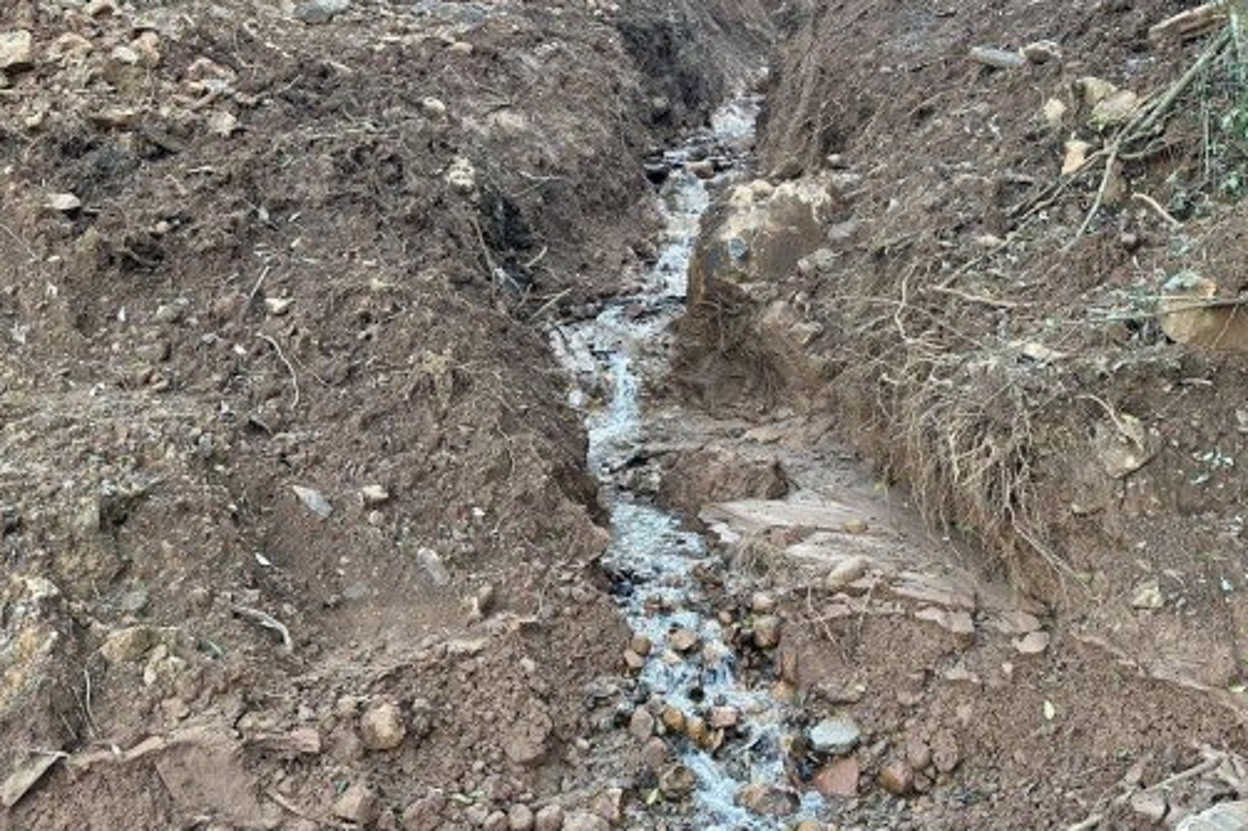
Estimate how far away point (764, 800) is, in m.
4.152
